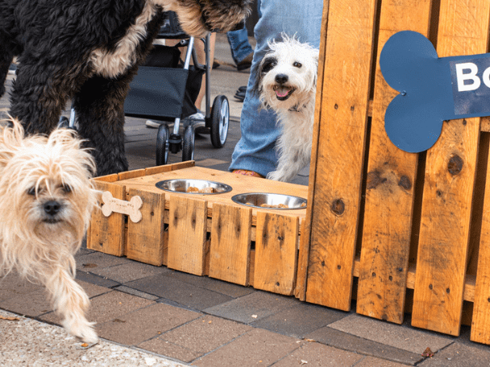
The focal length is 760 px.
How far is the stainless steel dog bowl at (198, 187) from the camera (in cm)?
356.1
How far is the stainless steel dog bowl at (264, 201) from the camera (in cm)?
345.1
